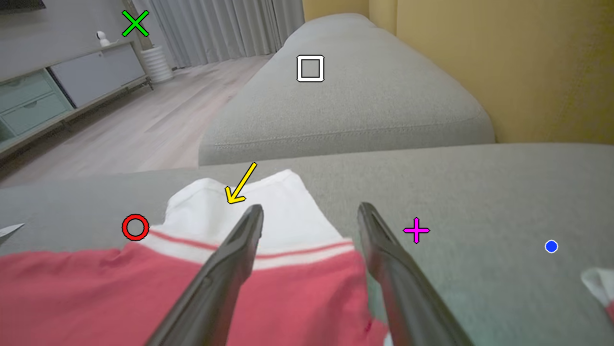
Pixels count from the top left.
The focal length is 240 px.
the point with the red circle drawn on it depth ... 0.21 m.
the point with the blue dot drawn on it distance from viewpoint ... 0.14 m.
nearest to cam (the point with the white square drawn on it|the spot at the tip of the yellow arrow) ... The spot at the tip of the yellow arrow.
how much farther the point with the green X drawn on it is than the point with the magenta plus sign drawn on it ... 2.31 m.
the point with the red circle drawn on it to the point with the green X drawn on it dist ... 3.39 m.
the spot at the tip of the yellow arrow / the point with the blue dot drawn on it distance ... 0.23 m.
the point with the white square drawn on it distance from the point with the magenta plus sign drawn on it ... 0.56 m.
